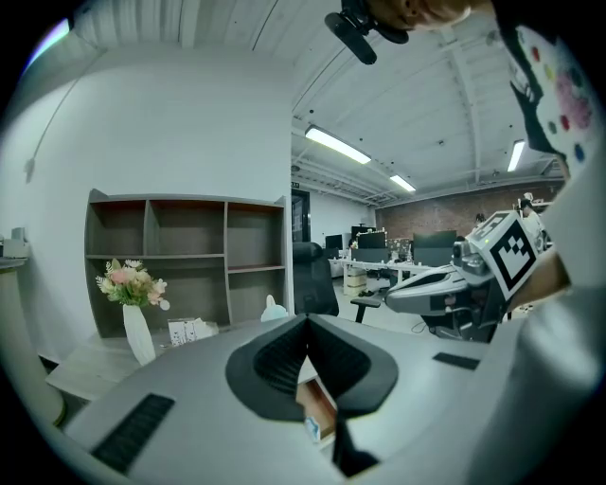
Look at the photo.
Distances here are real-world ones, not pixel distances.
**Question:** Estimate the distance that separates the spot at (367, 206) and the spot at (259, 238). Answer in a sentence.
**Answer:** As the crow flies, the spot at (367, 206) to the spot at (259, 238) is 208.0 in.

**Question:** If I'm looking through this camera, how far away is the spot at (266, 216)? Answer in a sentence.
**Answer:** The spot at (266, 216) appears at a camera distance of 28.0 in.

**Question:** Depth difference? the spot at (310, 295) vs. the spot at (259, 238). Answer in a sentence.
**Answer:** With the spot at (259, 238) set to zero depth, the spot at (310, 295) sits at 16.7 in.

**Question:** Depth estimate for the spot at (307, 171), please. Answer in a sentence.
**Answer:** Measured from the camera, the spot at (307, 171) is 125.0 in away.

**Question:** what depth is the spot at (367, 206) at
Answer in a sentence.
**Answer:** The spot at (367, 206) sits 198.3 in from the camera.

**Question:** So how far is the spot at (307, 171) from the spot at (266, 216)? Answer in a sentence.
**Answer:** The vector from the spot at (307, 171) to the spot at (266, 216) has a length of 115.5 in.

